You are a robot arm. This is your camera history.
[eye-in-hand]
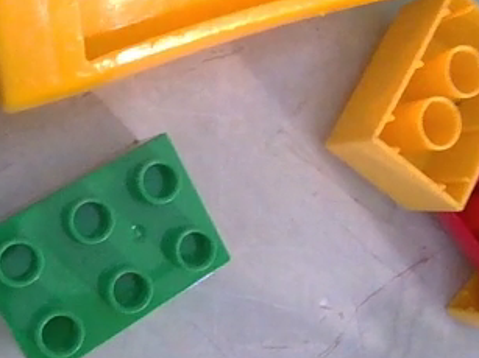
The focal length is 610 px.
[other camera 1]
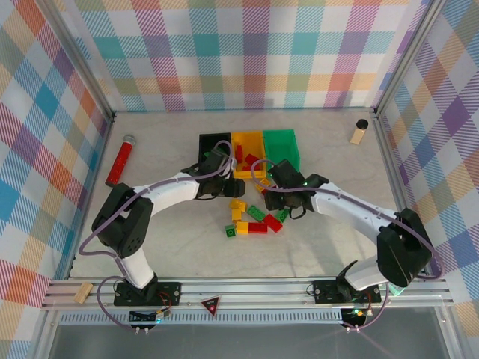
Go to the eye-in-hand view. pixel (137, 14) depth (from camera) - 10.6 centimetres
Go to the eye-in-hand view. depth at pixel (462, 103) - 16.7 centimetres
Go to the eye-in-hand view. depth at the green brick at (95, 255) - 12.1 centimetres
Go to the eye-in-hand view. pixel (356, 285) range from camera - 17.1 centimetres
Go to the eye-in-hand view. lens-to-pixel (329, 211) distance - 16.9 centimetres
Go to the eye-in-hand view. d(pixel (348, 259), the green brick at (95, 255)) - 7.7 centimetres
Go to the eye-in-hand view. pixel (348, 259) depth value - 17.0 centimetres
